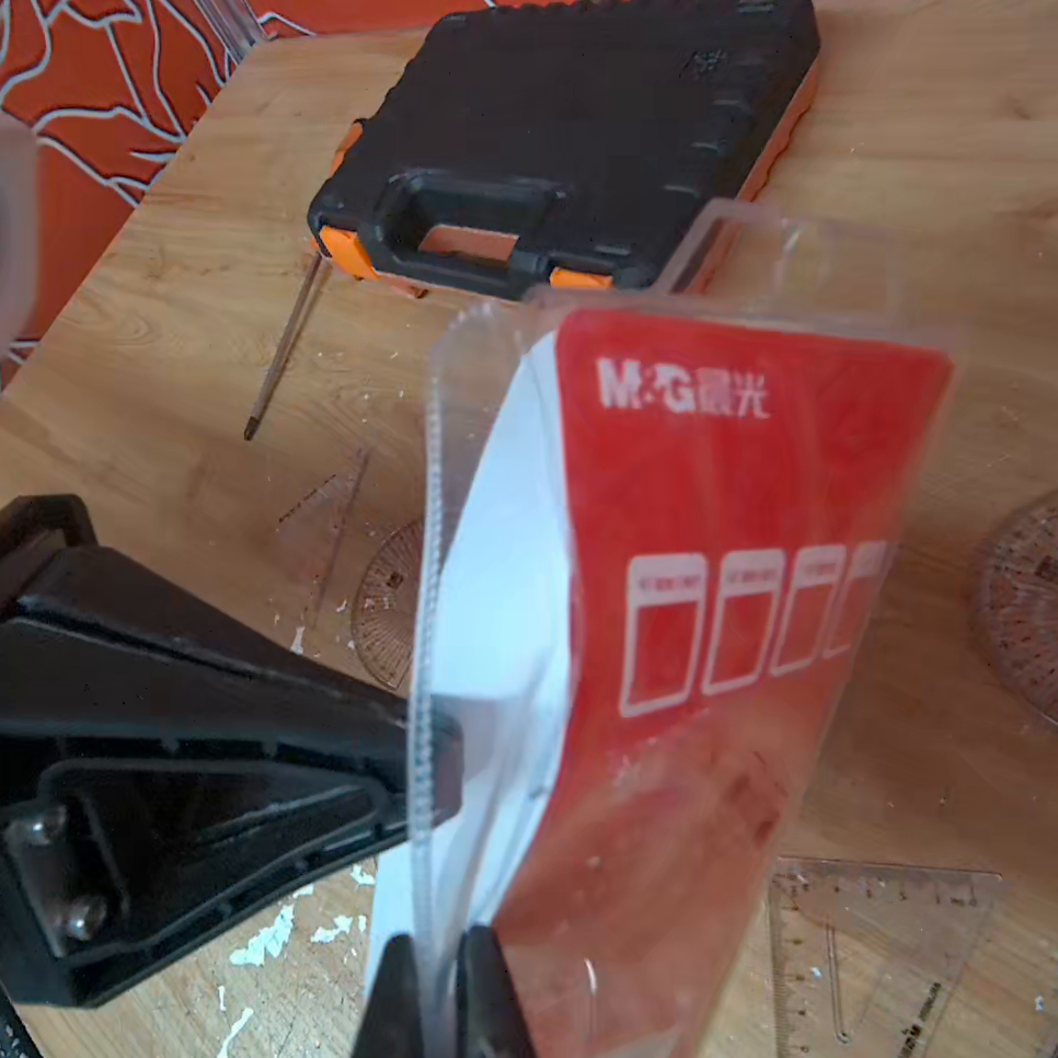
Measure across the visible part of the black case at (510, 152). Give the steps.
Actual size ≈ 27.6 cm
Edges: (336, 167), (789, 130)
Size in the image = √((789 - 336)² + (167 - 130)²) = 455 px
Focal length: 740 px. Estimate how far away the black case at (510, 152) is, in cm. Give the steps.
Depth = focal length × actual size / size in the image = 740 × 27.6 / 455 = 44.9 cm
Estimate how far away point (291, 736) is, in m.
0.12
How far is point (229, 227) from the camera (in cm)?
64.7
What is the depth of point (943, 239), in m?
0.35
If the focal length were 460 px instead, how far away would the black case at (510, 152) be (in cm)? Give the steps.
Depth = focal length × actual size / size in the image = 460 × 27.6 / 455 = 27.9 cm
